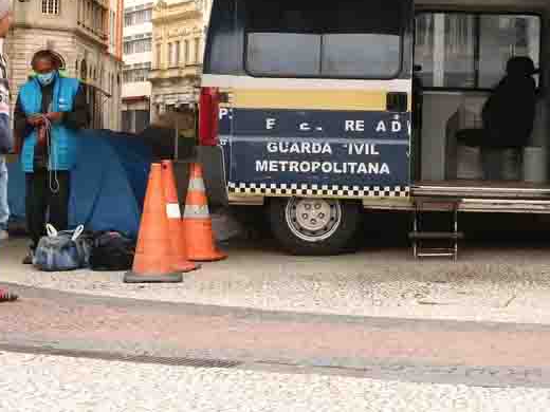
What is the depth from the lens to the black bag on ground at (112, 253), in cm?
1030.5
